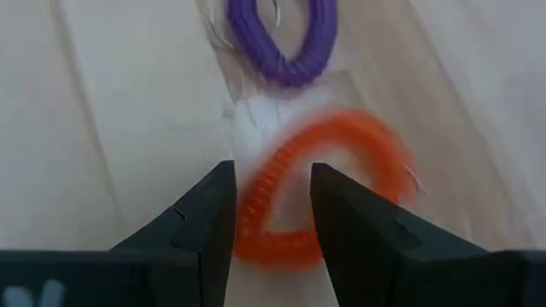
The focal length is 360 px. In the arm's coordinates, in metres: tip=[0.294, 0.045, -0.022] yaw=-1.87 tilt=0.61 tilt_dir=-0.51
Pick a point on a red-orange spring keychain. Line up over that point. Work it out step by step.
Red-orange spring keychain: pixel (263, 192)
Spot straight below the gripper: (273, 174)
Error right in the image: about -0.005 m
Error up in the image: about -0.006 m
Image right, in the arm's axes = (cos(yaw), sin(yaw)) = (cos(-1.87), sin(-1.87)) = (-0.295, -0.956)
Image up, in the arm's axes = (-sin(yaw), cos(yaw)) = (0.956, -0.295)
Move = error right * image right + error up * image up = -0.005 * (-0.295, -0.956) + (-0.006) * (0.956, -0.295) = (-0.004, 0.007) m
Goal = tip + move = (0.294, 0.045) + (-0.004, 0.007) = (0.290, 0.052) m
Length of the move = sqrt((-0.004)^2 + 0.007^2) = 0.008 m
Lined up before moving (within 0.02 m)? 0.008 < 0.02, so yes
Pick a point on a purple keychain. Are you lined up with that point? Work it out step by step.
Purple keychain: pixel (283, 11)
Spot straight below the gripper: (273, 174)
Error right in the image: about 0.005 m
Error up in the image: about 0.057 m
Image right, in the arm's axes = (cos(yaw), sin(yaw)) = (cos(-1.87), sin(-1.87)) = (-0.295, -0.956)
Image up, in the arm's axes = (-sin(yaw), cos(yaw)) = (0.956, -0.295)
Move = error right * image right + error up * image up = 0.005 * (-0.295, -0.956) + 0.057 * (0.956, -0.295) = (0.053, -0.022) m
Goal = tip + move = (0.294, 0.045) + (0.053, -0.022) = (0.347, 0.023) m
Length of the move = sqrt(0.053^2 + (-0.022)^2) = 0.057 m
Lined up (within 0.02 m)? 0.057 >= 0.02, so no
